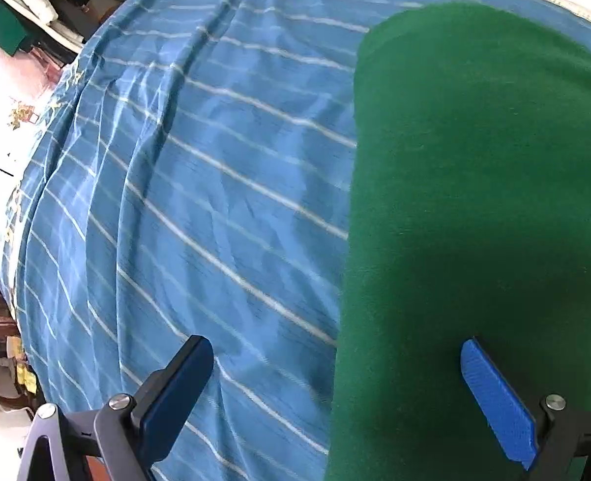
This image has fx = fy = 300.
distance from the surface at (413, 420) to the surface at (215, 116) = 28 centimetres
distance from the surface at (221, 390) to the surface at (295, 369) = 6 centimetres
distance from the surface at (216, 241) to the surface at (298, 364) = 11 centimetres
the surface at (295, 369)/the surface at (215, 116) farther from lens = the surface at (215, 116)
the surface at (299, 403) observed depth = 18 centimetres
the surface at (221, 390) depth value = 20 centimetres
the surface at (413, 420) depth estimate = 10 centimetres
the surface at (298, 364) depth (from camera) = 18 centimetres
